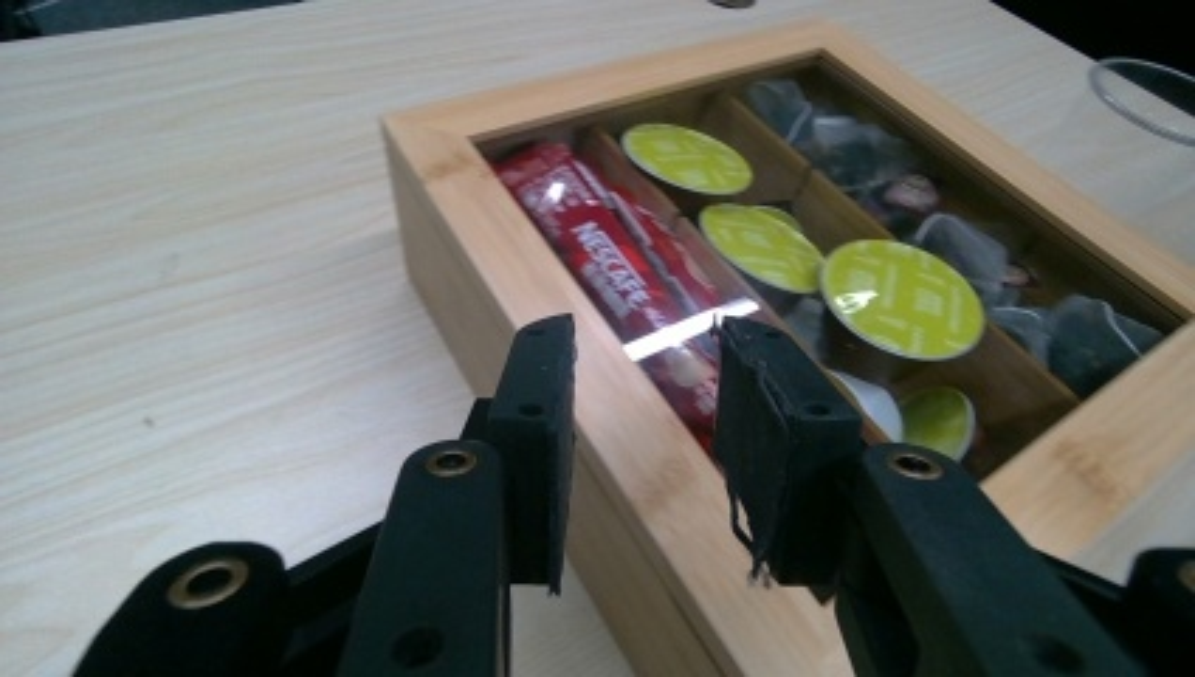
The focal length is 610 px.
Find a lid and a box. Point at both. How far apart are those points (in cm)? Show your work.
Lid: pixel (903, 300), depth ≈ 20.1 cm
Box: pixel (1080, 449), depth ≈ 16.6 cm
Offset across the image ≈ 5.3 cm
Depth offset = 20.1 − 16.6 = 3.5 cm
Total distance = √(offset across the image² + depth offset²) = √(5.3² + 3.5²) = 6.4 cm
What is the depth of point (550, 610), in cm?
20.8
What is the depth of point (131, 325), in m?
0.254
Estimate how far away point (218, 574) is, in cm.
5.9
